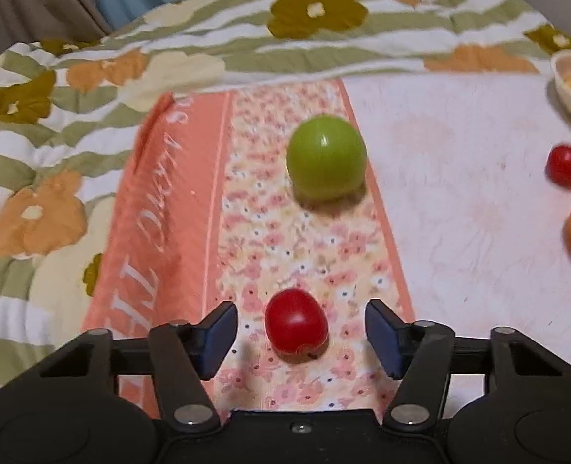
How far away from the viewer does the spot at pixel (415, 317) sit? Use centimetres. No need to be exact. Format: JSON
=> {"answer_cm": 18}
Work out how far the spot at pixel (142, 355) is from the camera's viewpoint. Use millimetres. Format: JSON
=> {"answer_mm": 95}
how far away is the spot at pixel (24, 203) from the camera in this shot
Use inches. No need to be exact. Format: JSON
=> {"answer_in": 23}
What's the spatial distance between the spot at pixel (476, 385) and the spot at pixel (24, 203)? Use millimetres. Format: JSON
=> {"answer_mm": 756}
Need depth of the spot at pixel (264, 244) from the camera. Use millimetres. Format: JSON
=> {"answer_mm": 229}
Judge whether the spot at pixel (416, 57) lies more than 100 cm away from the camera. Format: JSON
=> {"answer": false}
